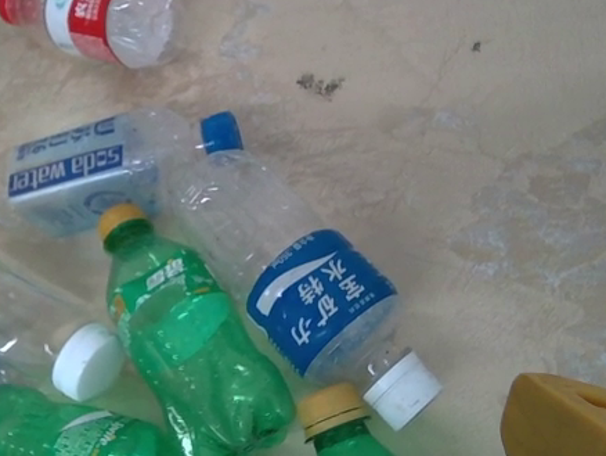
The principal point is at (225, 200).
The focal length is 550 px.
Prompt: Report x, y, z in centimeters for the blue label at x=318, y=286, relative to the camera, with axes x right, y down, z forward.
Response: (4.2, 3.8, 24.5)

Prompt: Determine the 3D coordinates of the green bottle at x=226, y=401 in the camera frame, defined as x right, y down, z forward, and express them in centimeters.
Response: (0.1, 9.1, 24.7)

